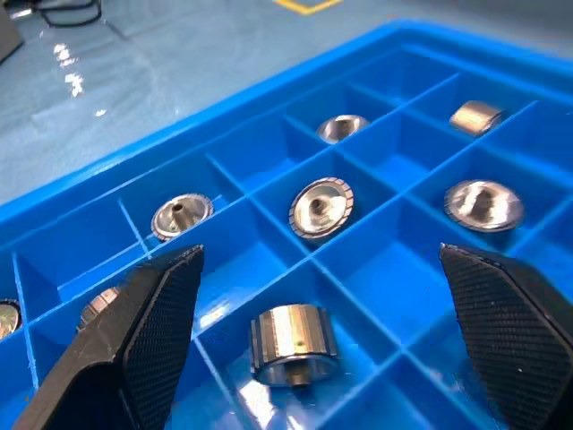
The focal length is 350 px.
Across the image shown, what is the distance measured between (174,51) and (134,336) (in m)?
0.46

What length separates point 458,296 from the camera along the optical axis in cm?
9.4

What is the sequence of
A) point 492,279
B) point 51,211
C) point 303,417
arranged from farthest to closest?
point 51,211 → point 303,417 → point 492,279

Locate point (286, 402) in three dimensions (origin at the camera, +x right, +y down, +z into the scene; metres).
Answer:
(0.002, 0.076, 0.141)

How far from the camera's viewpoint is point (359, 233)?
16.3 centimetres

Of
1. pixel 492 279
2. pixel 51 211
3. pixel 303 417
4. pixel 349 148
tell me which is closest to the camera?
pixel 492 279

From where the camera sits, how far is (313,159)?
0.19 m

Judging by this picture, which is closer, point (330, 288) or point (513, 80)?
point (330, 288)

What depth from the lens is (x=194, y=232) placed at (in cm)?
16.7

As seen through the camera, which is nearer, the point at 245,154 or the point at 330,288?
the point at 330,288

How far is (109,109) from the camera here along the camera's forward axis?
0.36m

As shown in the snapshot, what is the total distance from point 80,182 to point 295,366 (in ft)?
0.43

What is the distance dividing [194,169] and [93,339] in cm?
15.1

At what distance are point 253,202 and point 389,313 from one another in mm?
82

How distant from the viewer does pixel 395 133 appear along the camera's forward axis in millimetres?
215

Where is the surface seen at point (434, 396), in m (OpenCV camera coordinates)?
(0.051, 0.061, 0.116)

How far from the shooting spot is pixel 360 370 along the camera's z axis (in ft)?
0.47

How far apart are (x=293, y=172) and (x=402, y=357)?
102mm

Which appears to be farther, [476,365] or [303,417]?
[303,417]

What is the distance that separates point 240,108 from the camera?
203 mm

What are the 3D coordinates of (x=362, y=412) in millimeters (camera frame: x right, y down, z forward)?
(30, 75, 132)

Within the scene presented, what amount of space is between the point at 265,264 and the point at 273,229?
24mm

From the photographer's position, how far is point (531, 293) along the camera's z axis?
70mm
